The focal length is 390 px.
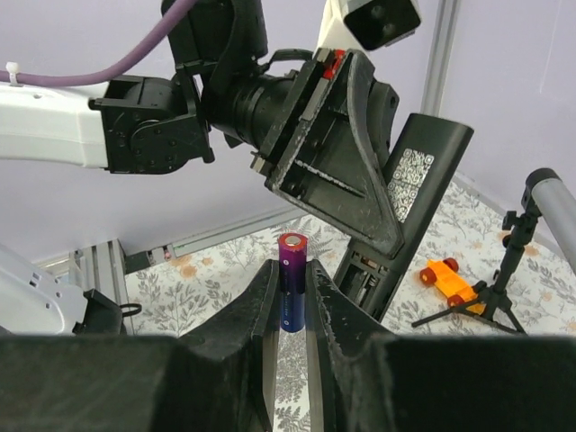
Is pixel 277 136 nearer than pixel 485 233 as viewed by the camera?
Yes

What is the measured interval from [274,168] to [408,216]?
0.087 meters

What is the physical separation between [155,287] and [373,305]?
529 millimetres

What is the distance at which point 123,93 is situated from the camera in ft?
1.012

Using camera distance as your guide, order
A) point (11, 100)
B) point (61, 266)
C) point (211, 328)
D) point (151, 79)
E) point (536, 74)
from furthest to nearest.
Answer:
point (61, 266), point (536, 74), point (151, 79), point (11, 100), point (211, 328)

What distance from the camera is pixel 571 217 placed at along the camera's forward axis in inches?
13.94

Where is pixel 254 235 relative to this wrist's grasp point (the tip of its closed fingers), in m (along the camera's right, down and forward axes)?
(-0.067, 0.018, 0.607)

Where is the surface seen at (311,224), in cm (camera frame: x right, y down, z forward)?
(4.7, 1.7, 77.4)

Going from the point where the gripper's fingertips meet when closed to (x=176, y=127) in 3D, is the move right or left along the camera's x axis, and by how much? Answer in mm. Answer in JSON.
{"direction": "left", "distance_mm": 83}

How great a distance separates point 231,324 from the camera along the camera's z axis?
3.34 inches

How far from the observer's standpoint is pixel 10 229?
67.6cm

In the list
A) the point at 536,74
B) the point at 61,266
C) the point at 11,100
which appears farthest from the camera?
the point at 61,266

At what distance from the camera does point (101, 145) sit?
289 millimetres

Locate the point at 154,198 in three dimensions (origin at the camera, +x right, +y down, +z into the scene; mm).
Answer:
(-258, -34, 756)

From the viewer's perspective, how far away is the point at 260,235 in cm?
75.6

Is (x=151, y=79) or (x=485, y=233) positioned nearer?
(x=151, y=79)

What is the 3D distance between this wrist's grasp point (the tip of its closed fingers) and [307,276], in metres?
0.025

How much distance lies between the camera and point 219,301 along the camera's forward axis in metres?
0.634

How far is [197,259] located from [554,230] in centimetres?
54.9

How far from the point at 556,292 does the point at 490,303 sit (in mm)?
172

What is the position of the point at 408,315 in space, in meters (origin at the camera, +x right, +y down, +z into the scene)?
(0.184, 0.153, 0.592)

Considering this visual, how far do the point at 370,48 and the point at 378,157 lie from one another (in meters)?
0.081

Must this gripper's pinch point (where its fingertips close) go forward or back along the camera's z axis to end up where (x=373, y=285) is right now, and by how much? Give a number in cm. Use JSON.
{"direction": "forward", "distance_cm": 7.3}

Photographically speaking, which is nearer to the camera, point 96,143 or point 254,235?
point 96,143

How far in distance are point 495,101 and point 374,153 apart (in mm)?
638

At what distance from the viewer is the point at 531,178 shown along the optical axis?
0.418 meters

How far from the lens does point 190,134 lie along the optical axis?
0.962ft
